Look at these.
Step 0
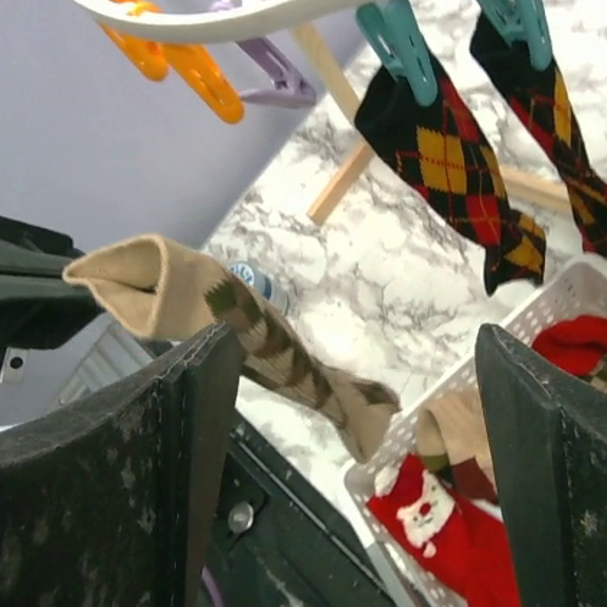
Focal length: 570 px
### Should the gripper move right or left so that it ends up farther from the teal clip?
left

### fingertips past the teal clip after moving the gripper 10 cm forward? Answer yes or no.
no

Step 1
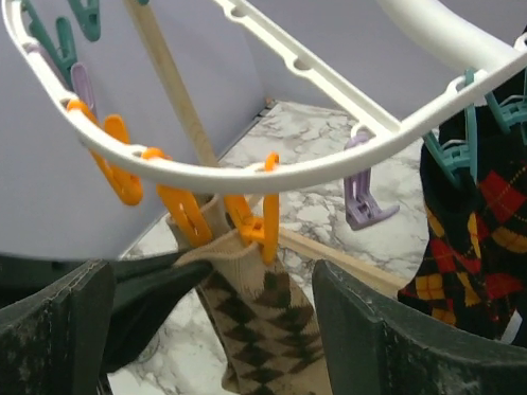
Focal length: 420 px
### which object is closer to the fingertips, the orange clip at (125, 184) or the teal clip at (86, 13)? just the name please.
orange clip

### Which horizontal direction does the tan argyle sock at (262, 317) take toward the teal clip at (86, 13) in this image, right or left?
left

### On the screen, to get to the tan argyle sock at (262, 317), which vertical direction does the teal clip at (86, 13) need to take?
down

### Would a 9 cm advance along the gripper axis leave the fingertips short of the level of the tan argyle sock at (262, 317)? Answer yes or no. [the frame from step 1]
no

